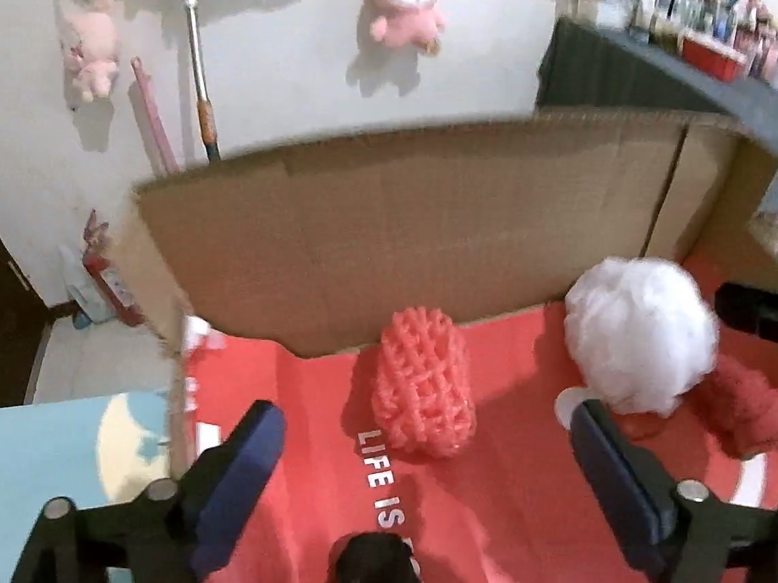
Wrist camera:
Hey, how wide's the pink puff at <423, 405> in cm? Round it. 4 cm
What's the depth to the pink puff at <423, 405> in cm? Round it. 17 cm
